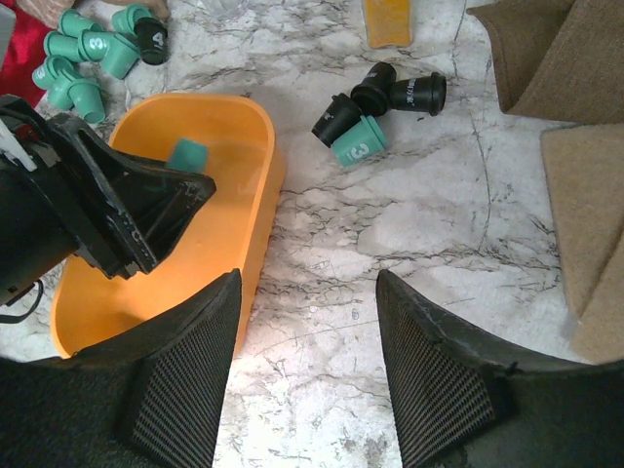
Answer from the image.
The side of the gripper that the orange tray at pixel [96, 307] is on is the left.
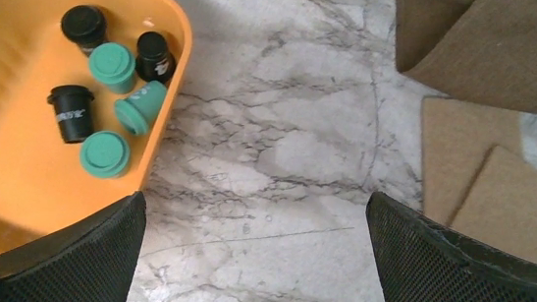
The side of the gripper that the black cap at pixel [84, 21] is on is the left.
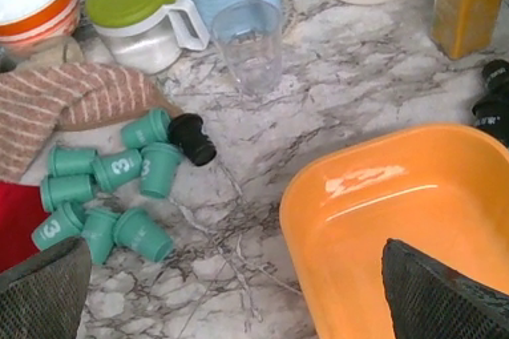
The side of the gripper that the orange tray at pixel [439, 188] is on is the right.
